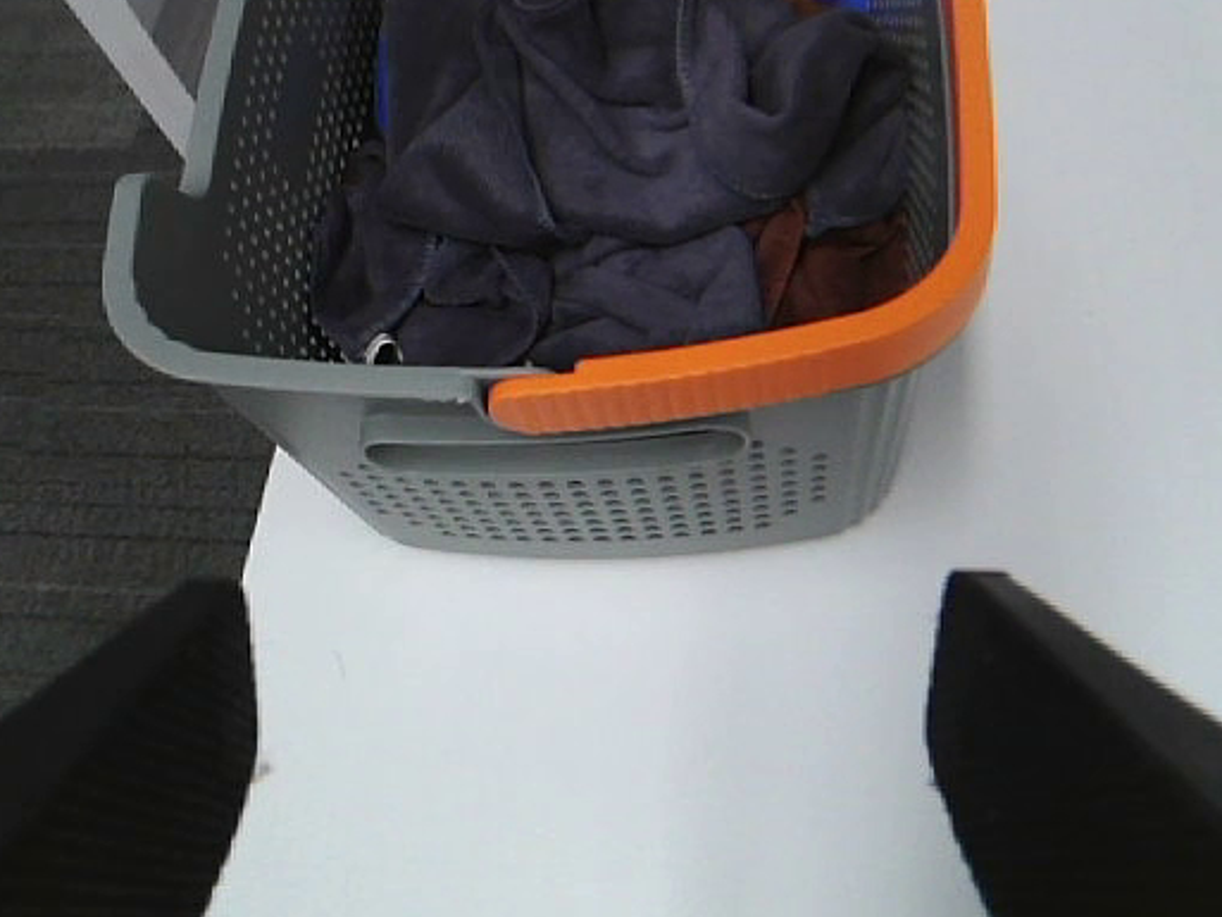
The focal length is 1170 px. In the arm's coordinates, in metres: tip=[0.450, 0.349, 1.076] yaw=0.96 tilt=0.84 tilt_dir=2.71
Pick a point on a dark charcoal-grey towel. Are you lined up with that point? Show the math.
Dark charcoal-grey towel: at (594, 144)
Going straight down, the gripper lands at: (750, 859)
Gap right in the image ≈ -0.048 m
Gap up in the image ≈ 0.281 m
Image right, in the arm's axes = (cos(yaw), sin(yaw)) = (cos(0.96), sin(0.96)) = (0.574, 0.819)
Image up, in the arm's axes = (-sin(yaw), cos(yaw)) = (-0.819, 0.574)
Move = gap right * image right + gap up * image up = -0.048 * (0.574, 0.819) + 0.281 * (-0.819, 0.574) = (-0.258, 0.122) m
Goal = tip + move = (0.450, 0.349) + (-0.258, 0.122) = (0.192, 0.471) m
Length of the move = sqrt((-0.258)^2 + 0.122^2) = 0.285 m
Lined up (within 0.02 m)? 0.285 >= 0.02, so no
